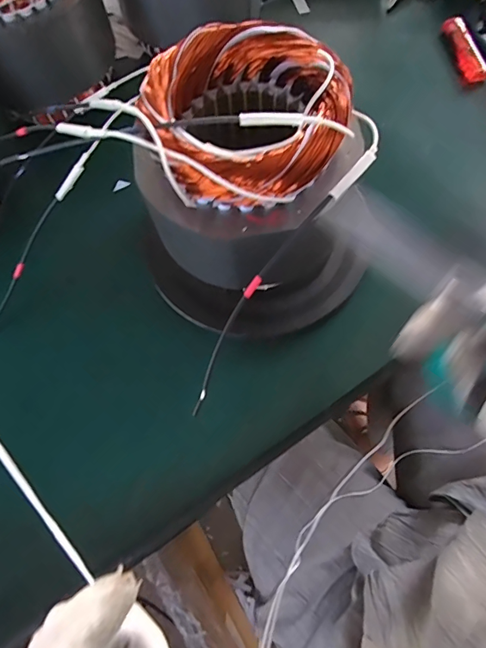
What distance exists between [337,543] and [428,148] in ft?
1.351

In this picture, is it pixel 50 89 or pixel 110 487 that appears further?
pixel 50 89

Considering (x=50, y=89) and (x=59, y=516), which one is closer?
(x=59, y=516)

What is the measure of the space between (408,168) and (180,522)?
372 millimetres

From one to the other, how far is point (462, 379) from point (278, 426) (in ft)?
0.495

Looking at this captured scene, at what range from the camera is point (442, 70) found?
1.482 ft

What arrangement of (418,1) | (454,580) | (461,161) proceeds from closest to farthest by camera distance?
(454,580)
(461,161)
(418,1)

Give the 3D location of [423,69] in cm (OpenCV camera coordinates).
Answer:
(18.9, -26.7, 44.8)

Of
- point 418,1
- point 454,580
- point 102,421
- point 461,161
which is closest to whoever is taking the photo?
point 454,580

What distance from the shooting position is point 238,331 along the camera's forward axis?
0.345 metres

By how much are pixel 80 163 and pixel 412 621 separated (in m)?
0.423

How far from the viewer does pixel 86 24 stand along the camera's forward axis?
1.288ft

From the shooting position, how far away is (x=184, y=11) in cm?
41.0

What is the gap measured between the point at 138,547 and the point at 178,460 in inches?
2.60

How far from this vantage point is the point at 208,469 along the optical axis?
0.336 m

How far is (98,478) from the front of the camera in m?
0.326

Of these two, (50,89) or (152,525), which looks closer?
(152,525)

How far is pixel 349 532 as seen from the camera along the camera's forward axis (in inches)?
18.14

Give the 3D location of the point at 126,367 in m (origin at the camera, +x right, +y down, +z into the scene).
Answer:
(-0.099, 0.037, 0.364)

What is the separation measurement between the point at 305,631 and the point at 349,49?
0.618 meters

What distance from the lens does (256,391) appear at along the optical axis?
34.2 cm

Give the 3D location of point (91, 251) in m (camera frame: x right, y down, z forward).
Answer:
(-0.137, -0.065, 0.385)

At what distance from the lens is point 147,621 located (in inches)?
6.74
